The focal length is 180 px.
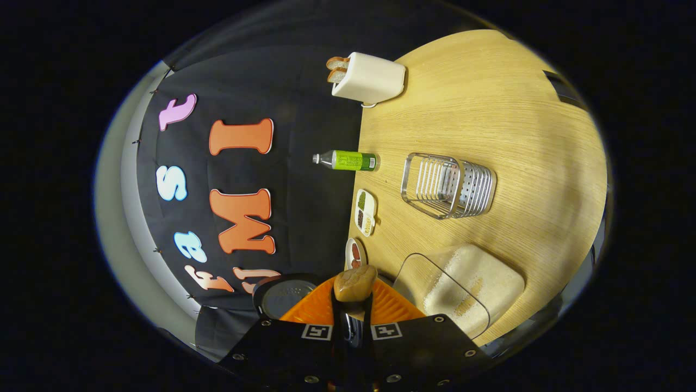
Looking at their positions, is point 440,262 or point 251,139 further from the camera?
point 251,139

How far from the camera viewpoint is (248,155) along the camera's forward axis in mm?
642

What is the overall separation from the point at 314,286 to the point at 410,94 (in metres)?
0.672

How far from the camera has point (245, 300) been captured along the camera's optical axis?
0.873 meters

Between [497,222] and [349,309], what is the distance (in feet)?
0.743

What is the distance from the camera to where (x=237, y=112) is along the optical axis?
1.828 feet

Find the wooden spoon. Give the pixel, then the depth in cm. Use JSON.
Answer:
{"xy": [354, 283], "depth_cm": 9.9}

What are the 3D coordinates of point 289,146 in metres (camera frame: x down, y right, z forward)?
(-0.259, -0.259, 0.684)

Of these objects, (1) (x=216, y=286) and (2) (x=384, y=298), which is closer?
(2) (x=384, y=298)

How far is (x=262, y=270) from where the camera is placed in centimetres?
83.4

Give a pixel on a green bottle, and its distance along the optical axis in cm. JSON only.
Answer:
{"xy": [348, 160], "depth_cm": 51.2}

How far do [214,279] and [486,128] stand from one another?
55.93 inches

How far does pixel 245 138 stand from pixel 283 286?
0.666 meters

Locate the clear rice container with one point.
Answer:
[461,283]

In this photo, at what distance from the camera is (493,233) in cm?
18.0

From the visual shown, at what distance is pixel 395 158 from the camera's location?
468mm

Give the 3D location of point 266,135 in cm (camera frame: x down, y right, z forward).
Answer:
(-30.8, -35.8, 63.8)

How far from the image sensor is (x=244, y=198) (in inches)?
27.18

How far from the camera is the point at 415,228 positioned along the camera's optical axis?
1.261ft

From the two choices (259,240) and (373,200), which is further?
(259,240)

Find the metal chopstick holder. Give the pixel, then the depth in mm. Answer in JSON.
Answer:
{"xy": [448, 184], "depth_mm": 248}

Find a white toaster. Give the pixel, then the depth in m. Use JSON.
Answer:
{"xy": [370, 79], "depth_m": 0.324}
